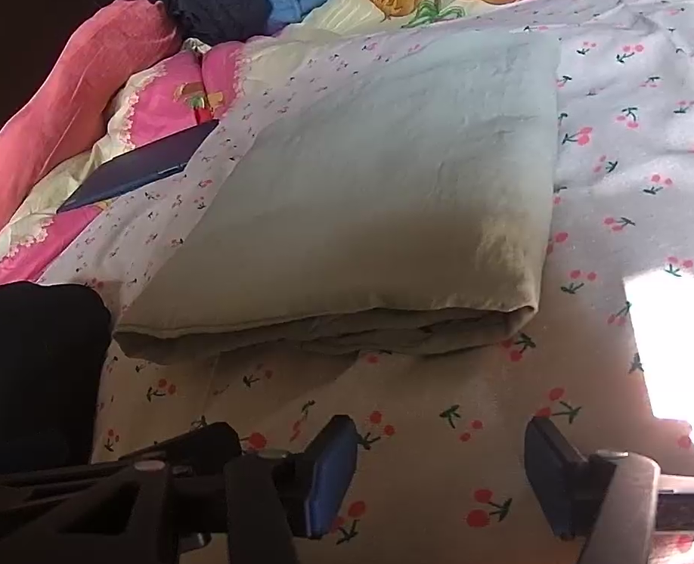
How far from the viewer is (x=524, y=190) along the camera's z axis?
216 mm

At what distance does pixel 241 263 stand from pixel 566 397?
16.2cm

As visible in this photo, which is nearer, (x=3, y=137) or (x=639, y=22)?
(x=639, y=22)

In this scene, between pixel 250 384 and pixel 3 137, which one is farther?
pixel 3 137

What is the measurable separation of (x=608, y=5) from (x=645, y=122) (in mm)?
210

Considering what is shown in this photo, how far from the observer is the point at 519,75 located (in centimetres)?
27.1

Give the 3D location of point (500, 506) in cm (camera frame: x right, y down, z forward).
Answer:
(4.3, 6.5, 14.9)

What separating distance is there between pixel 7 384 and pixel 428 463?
303 mm

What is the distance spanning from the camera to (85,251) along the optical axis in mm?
508

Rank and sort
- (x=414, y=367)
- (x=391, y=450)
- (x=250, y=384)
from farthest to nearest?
(x=250, y=384) → (x=414, y=367) → (x=391, y=450)

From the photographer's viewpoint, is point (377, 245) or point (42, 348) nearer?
point (377, 245)

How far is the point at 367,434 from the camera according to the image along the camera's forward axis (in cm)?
18.7

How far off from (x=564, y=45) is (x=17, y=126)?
0.728 metres

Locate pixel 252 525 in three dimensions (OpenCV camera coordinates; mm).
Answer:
(-14, 33, 72)

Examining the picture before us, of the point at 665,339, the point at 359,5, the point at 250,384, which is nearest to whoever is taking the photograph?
the point at 665,339

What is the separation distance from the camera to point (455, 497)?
158 millimetres

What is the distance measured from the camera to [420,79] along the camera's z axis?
31.2cm

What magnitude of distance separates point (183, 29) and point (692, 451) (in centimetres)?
112.7

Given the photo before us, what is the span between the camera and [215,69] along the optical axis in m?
0.846

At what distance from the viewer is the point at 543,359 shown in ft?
0.605

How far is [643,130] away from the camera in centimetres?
23.9

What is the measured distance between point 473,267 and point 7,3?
1.308 metres

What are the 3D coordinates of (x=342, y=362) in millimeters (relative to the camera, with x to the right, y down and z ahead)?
(-2, 33, 230)
